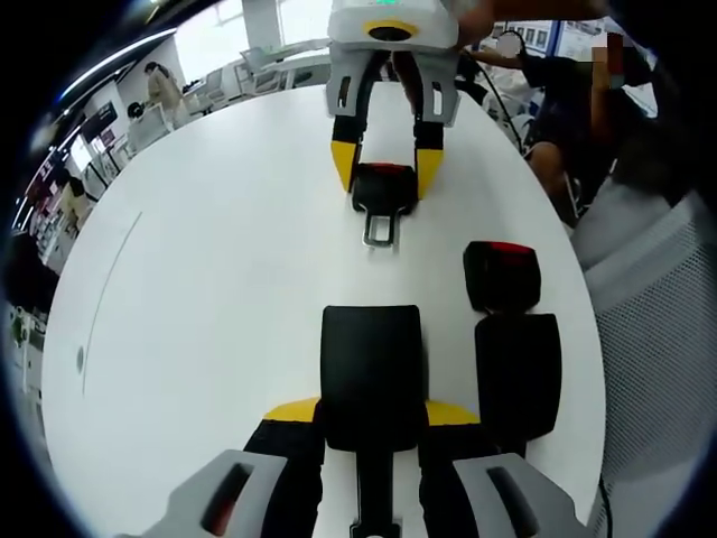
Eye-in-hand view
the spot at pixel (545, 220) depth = 19.4 cm
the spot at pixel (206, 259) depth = 17.4 cm
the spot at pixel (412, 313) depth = 12.1 cm
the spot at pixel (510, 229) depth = 18.6 cm
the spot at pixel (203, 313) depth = 15.2 cm
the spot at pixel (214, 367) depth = 13.4 cm
